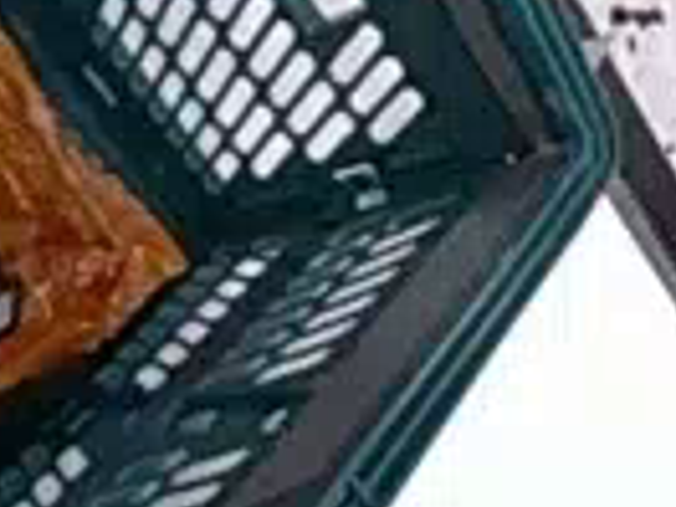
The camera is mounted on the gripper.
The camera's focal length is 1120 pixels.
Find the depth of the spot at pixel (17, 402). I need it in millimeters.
Approx. 306 mm

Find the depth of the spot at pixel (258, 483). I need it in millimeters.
Approx. 207 mm

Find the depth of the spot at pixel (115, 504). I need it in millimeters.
Approx. 238 mm

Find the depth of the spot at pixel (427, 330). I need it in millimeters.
Approx. 217 mm

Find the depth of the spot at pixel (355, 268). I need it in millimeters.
Approx. 269 mm

